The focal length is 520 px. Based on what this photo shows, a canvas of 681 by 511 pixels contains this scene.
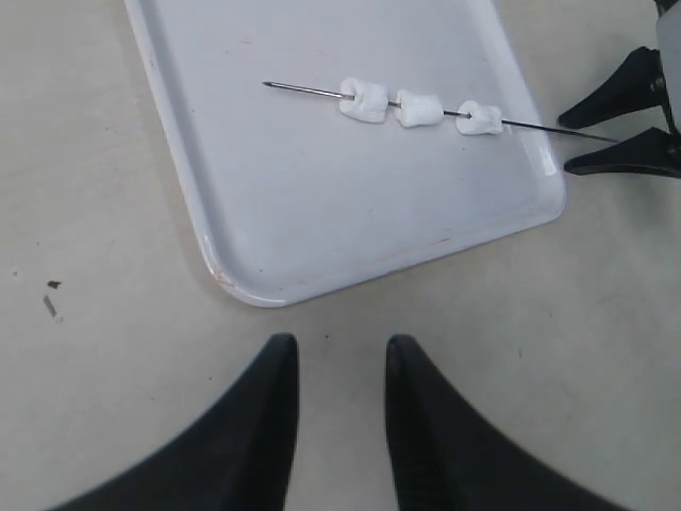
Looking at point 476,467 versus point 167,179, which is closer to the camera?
point 476,467

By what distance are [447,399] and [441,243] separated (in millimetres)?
214

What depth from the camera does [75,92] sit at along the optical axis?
226 millimetres

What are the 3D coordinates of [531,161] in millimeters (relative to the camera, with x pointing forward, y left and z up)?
(363, -133, 48)

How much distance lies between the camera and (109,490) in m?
0.062

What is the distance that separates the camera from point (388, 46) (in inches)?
12.94

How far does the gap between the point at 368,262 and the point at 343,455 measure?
0.304ft

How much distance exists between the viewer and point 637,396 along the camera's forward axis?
1.151 ft

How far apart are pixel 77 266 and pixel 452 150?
22.3 cm

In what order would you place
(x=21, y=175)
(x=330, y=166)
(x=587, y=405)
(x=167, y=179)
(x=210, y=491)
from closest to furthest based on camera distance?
(x=210, y=491) → (x=21, y=175) → (x=167, y=179) → (x=330, y=166) → (x=587, y=405)

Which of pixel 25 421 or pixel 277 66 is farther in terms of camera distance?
pixel 277 66

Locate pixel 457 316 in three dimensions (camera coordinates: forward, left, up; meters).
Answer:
(0.295, -0.066, -0.048)

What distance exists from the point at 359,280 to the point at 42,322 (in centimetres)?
13.6

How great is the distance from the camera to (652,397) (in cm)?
35.8

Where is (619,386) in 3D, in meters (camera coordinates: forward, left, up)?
(0.345, -0.183, -0.101)

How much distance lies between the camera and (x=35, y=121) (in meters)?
0.215

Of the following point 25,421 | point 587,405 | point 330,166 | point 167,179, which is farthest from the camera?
point 587,405

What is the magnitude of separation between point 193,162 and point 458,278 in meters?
0.161

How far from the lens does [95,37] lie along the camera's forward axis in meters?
0.238

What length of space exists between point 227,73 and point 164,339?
0.437 ft

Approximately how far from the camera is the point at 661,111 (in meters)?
0.483

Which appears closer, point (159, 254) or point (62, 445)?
point (62, 445)

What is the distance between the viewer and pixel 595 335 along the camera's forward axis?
0.348 metres
